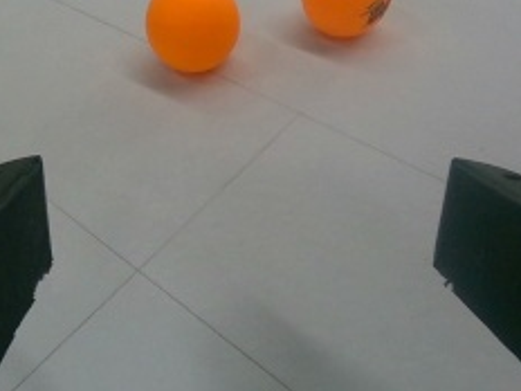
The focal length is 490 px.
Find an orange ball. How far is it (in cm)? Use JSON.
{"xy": [192, 19], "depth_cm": 19.1}
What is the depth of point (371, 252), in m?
0.153
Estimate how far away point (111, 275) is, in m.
0.151
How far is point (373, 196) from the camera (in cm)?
16.8
